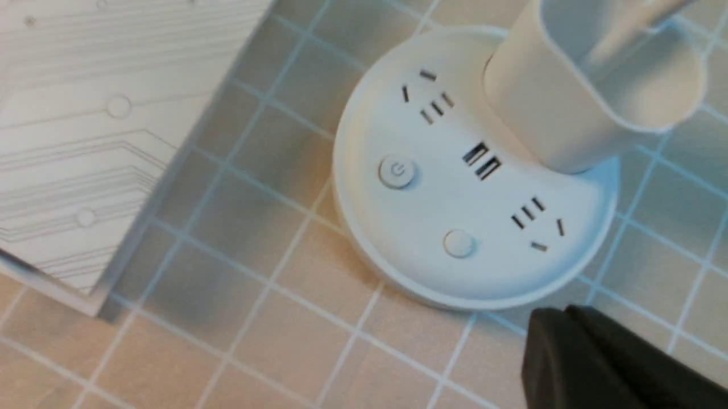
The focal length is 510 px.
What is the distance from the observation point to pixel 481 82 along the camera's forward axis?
0.234 meters

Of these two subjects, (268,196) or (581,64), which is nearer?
(581,64)

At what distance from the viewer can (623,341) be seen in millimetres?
101

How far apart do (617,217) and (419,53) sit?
0.438 ft

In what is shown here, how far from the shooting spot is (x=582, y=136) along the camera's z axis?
0.645ft

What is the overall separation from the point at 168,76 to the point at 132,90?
1.5cm

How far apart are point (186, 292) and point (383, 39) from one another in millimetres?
158

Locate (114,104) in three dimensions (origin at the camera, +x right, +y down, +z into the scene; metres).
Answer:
(-0.101, -0.042, 0.209)

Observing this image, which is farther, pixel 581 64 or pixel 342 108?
pixel 342 108

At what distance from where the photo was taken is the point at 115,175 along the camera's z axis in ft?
0.675

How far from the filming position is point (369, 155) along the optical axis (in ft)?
0.738

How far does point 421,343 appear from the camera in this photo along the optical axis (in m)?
0.248

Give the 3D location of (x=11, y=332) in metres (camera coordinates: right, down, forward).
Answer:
(-0.157, 0.055, 0.230)

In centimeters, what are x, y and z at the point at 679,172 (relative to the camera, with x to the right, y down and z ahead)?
(16.7, -2.0, 27.4)

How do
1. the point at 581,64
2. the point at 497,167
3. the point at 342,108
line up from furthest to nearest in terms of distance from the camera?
the point at 342,108 → the point at 497,167 → the point at 581,64

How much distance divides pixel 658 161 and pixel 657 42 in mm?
109

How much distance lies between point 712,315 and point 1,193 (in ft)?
1.089

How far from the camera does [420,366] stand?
0.809ft

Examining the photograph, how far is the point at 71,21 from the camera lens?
0.692ft

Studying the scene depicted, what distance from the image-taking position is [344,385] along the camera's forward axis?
242 millimetres

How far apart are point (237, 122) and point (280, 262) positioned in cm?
7.1

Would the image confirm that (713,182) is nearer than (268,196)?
No

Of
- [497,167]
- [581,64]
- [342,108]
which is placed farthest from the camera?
[342,108]
